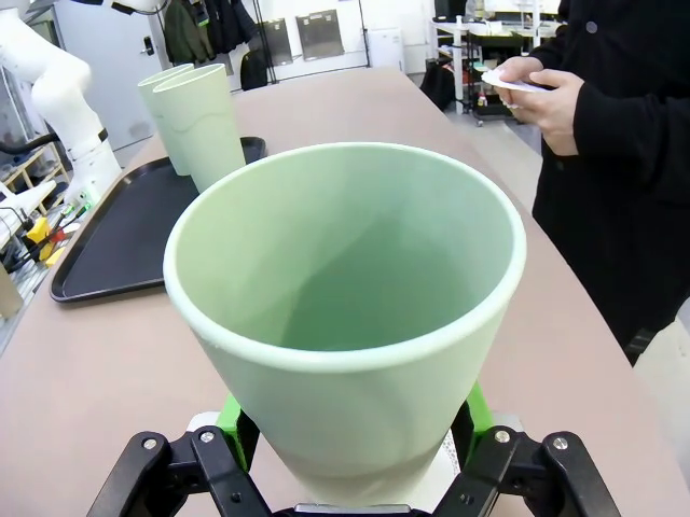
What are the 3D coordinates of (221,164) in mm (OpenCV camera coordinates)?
(-149, -122, 429)

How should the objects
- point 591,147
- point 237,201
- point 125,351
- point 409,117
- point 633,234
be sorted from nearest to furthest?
1. point 237,201
2. point 125,351
3. point 591,147
4. point 633,234
5. point 409,117

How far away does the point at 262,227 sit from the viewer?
11.1 centimetres

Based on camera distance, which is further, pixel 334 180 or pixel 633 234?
pixel 633 234

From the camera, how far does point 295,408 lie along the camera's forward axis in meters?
0.069

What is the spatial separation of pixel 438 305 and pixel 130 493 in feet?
0.338

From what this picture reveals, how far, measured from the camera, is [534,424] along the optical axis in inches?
8.08

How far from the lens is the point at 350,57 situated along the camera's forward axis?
12.316ft

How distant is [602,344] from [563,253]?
1.019 feet

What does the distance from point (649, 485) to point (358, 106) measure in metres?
0.691

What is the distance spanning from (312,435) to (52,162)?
12.984 ft

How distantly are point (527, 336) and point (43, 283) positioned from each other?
1.809ft

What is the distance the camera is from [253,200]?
0.105 metres

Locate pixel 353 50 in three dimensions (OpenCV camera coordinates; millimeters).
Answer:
(35, -2325, 3709)

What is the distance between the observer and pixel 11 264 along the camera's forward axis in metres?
0.690

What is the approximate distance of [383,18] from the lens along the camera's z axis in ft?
11.523

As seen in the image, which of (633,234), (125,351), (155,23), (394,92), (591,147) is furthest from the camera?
(155,23)

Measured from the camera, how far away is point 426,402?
0.234ft

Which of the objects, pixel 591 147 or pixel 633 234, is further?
pixel 633 234

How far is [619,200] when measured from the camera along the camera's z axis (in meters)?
0.381

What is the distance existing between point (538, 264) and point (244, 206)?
279mm

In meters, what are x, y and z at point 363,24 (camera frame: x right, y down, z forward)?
(0.146, -2.556, 3.530)

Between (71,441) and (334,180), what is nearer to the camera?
(334,180)
